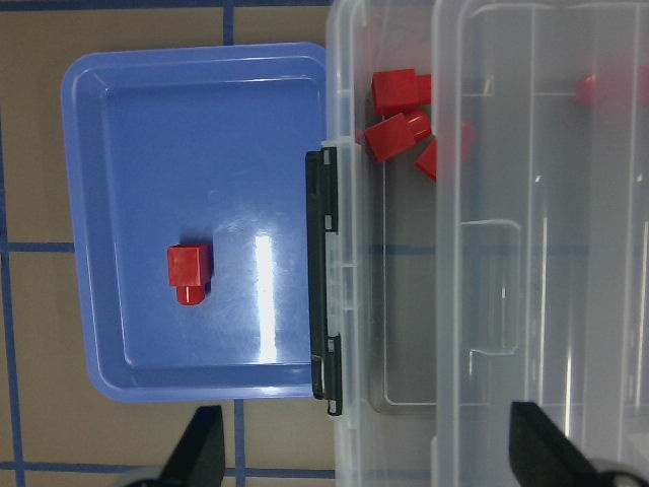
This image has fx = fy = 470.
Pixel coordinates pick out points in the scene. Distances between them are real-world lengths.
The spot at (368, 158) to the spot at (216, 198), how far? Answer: 15.6 centimetres
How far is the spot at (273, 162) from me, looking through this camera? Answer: 46.4 centimetres
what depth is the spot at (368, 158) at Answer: 44.5 centimetres
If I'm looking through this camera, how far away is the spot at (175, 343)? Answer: 48.7 centimetres
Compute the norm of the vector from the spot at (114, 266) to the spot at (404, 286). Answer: 29.4 centimetres
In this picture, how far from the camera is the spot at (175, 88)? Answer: 46.0 centimetres
